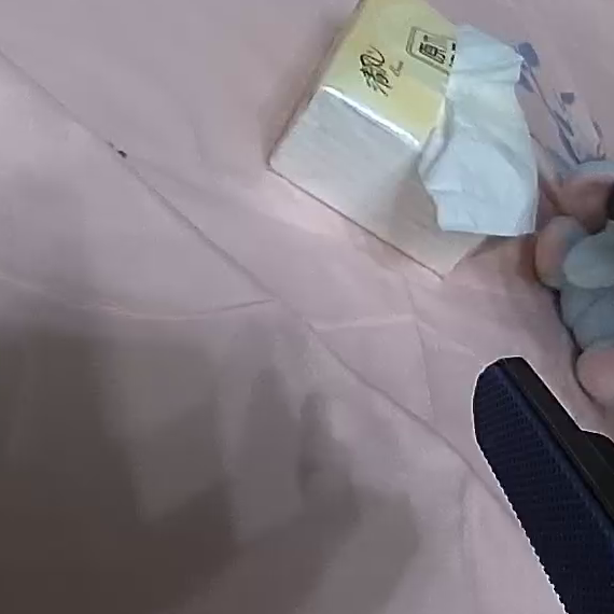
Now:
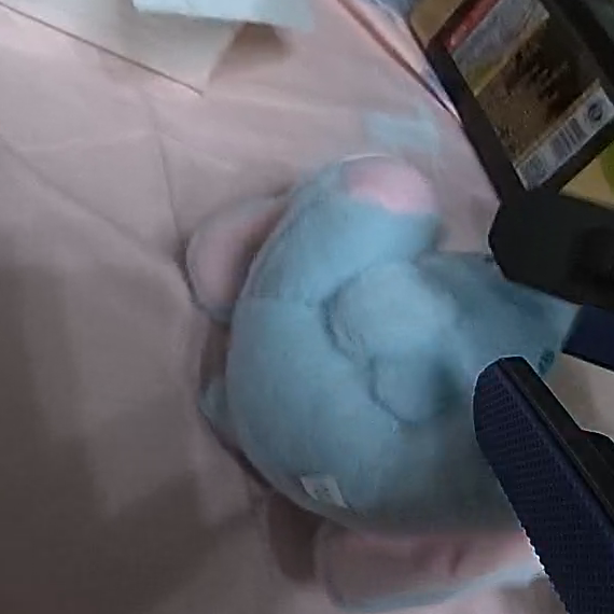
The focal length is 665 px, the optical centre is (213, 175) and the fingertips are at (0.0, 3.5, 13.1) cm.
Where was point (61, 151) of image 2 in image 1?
[346, 330]
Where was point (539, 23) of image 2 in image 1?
out of view
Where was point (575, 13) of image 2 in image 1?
out of view
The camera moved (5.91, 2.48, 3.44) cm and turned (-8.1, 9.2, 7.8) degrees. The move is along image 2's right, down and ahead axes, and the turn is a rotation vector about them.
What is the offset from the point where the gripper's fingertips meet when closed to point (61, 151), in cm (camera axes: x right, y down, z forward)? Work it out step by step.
Same point in image 1: (346, 330)
Lens distortion: small
Without the rotation = (346, 330) rotated by (8.1, -9.2, -7.8) degrees = (249, 220)
Disparity in x = 249 − 61 = 188 px
Pixels from centre = 249 − 213 = 36 px
Depth = (focal length × move right − pixels from centre × move ahead) / disparity = (665 × 5.91 − 36 × 3.44) / 188 = (3930.15 − 123.84) / 188 = 3806.31 / 188 = 20.2 cm
Right of the camera = (x − centre x) × depth / focal length = (61 − 213) × 20.2 / 665 = -4.6 cm
Down from the camera = (y − centre y) × depth / focal length = (151 − 175) × 20.2 / 665 = -0.7 cm
From the fingertips = (right, down, depth) − fingertips = (-4.6, -0.7, 20.2) − (0.0, 3.5, 13.1) = (-4.6, -4.2, 7.1) cm
Is that point where the fingertips would close? no
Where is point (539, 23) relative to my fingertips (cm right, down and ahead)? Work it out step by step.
Same point in image 1: out of view, so can't triangulate
Depth by eye ≈ 28.2 cm
Right of the camera ≈ 15.4 cm
Down from the camera ≈ -7.2 cm
From the fingertips = (right, down, depth) − fingertips = (15.4, -7.2, 28.2) − (0.0, 3.5, 13.1) = (15.4, -10.7, 15.1) cm
Is that point where the fingertips would close? no
